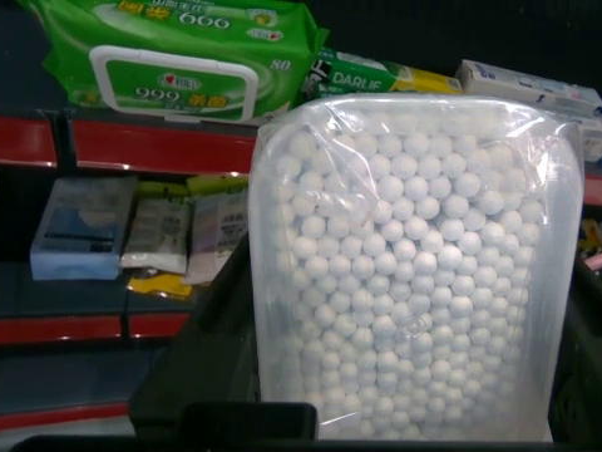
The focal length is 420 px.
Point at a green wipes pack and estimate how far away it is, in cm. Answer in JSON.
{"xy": [184, 60], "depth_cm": 30.0}
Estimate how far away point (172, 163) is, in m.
0.38
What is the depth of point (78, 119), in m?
0.34
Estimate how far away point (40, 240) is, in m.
0.63
